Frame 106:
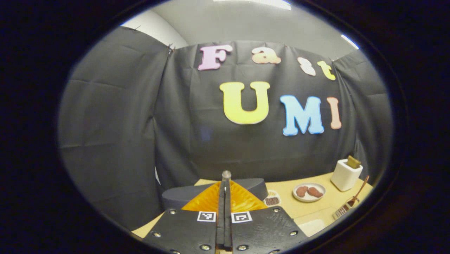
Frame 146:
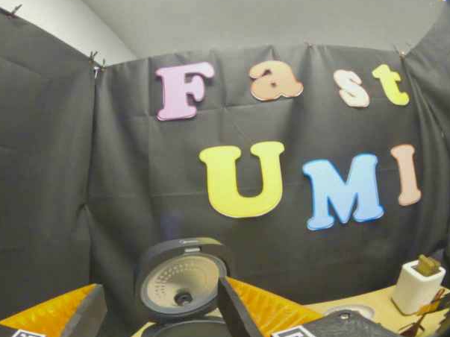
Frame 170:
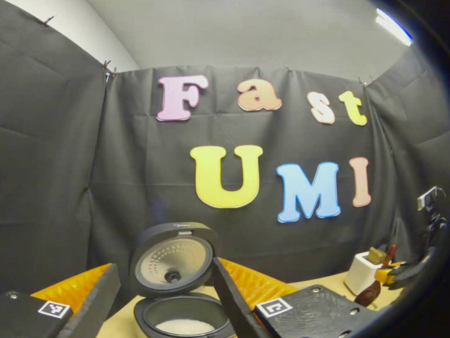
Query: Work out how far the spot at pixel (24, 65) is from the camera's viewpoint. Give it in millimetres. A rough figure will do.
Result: 372
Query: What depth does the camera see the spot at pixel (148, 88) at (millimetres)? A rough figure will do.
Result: 1035
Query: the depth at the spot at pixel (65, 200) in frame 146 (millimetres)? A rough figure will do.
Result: 808
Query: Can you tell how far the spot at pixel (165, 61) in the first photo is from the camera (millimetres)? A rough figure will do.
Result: 828
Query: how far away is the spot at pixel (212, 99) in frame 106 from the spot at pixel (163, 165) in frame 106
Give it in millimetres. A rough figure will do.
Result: 699
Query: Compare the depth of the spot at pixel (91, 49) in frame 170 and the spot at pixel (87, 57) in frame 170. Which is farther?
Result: spot at pixel (91, 49) in frame 170
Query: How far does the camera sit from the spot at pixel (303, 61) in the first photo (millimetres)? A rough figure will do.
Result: 647
